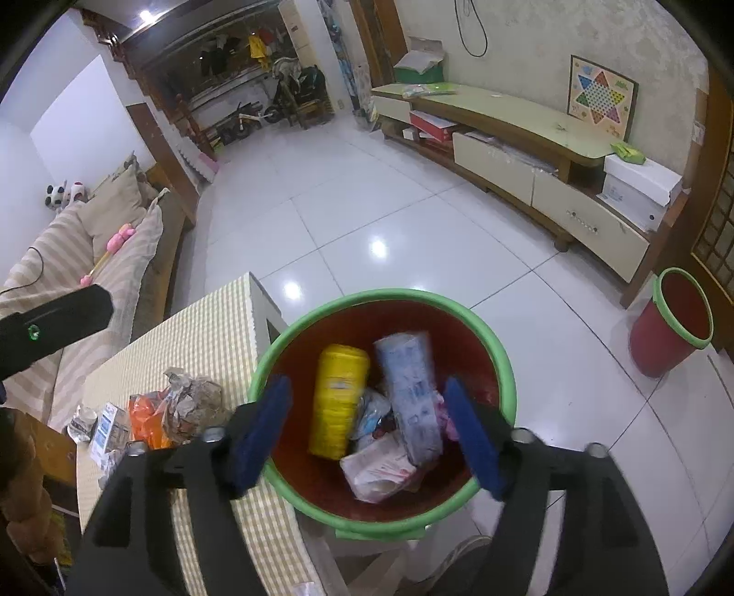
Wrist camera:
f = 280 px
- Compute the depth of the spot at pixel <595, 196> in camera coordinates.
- approximately 59.7 cm
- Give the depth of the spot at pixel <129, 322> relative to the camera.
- approximately 67.5 cm
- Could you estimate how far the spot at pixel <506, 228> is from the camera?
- approximately 95.8 cm
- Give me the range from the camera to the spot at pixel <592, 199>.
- approximately 59.4 cm
